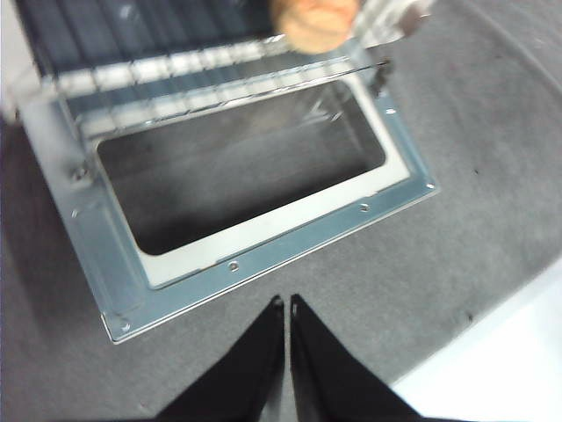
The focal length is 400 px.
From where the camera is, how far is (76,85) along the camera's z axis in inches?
10.10

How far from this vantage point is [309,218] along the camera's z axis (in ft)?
1.025

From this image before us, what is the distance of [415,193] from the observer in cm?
35.8

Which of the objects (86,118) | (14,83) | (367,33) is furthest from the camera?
(367,33)

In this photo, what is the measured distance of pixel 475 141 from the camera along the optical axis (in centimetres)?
46.3

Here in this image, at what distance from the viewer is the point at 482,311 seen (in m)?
0.398

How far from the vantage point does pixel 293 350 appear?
0.100 metres

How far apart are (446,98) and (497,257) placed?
18.8cm

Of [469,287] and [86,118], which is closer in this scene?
[86,118]

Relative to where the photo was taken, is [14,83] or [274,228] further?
[274,228]

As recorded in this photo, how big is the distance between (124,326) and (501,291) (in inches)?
14.34

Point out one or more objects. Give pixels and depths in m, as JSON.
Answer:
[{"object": "lowered door", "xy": [264, 251], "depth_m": 0.287}]

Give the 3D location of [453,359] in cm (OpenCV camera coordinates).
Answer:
(15.3, 13.6, 37.0)

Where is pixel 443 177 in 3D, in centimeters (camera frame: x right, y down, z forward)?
(16.8, -3.7, 43.0)

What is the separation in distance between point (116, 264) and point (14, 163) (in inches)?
4.54

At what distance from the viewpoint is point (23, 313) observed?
0.850 ft

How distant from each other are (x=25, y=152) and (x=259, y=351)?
0.282 m

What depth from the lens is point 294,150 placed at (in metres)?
0.371
